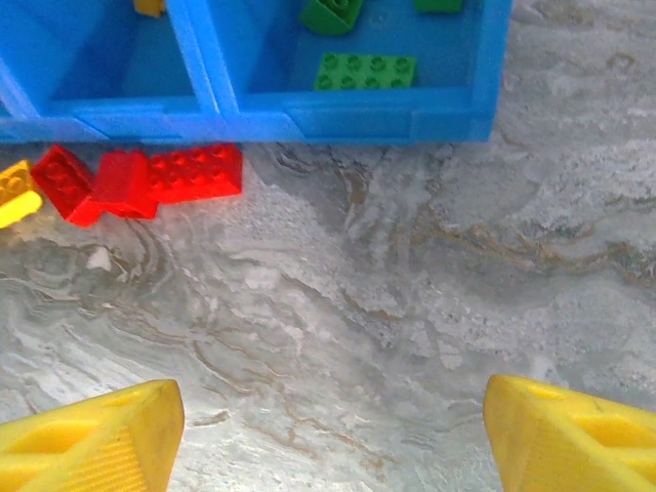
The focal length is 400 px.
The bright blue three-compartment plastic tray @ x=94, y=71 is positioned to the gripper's left.
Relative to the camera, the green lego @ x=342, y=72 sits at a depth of 26cm.
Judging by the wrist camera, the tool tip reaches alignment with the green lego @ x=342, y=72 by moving up.
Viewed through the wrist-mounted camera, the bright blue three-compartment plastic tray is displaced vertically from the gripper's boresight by 6cm up.
